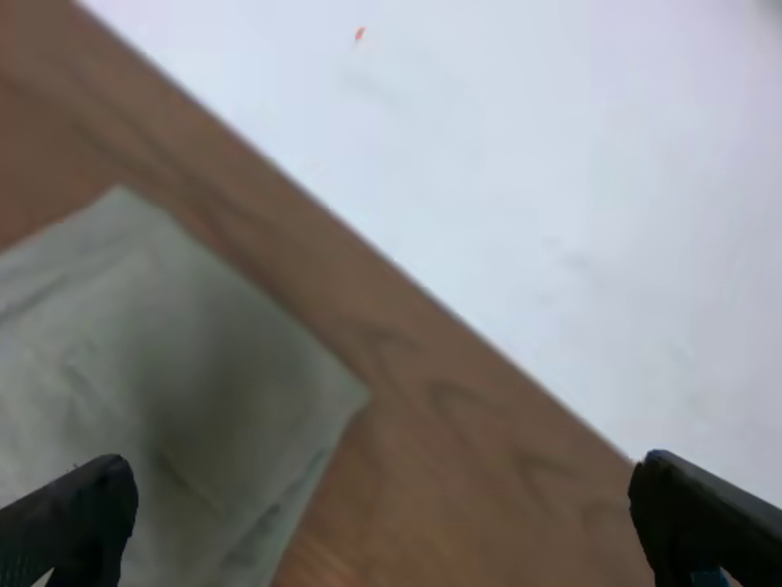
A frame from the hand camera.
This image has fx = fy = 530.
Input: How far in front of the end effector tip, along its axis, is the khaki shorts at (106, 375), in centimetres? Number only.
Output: 20.2
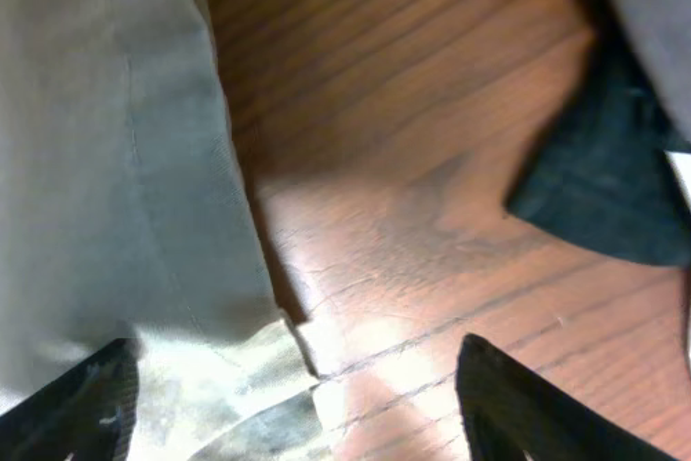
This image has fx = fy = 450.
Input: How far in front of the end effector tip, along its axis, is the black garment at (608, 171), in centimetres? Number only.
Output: 6.3
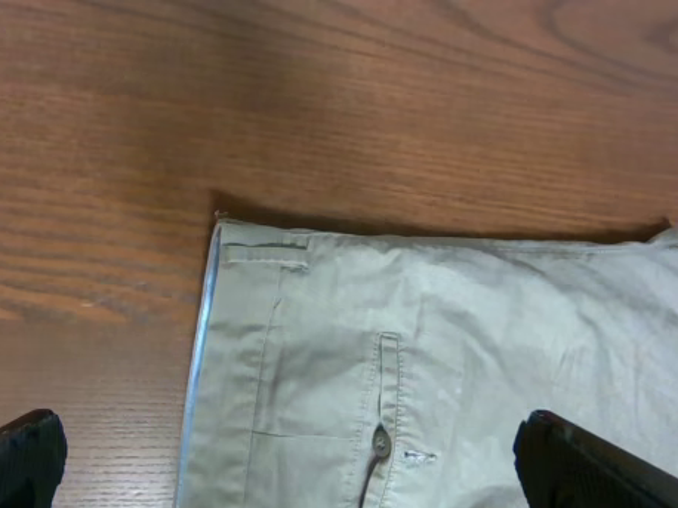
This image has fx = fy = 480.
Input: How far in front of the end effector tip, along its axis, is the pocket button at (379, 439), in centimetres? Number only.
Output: 14.6
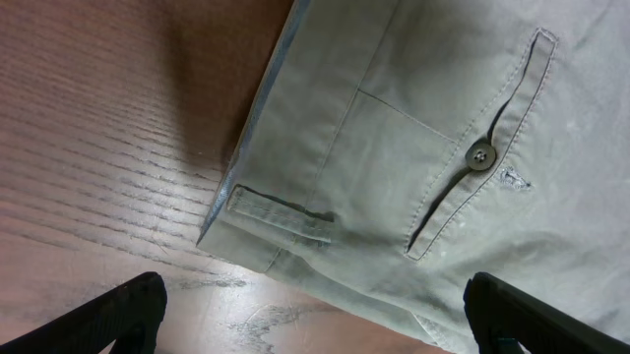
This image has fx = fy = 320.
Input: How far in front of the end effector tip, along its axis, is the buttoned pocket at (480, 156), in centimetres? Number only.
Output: 8.9
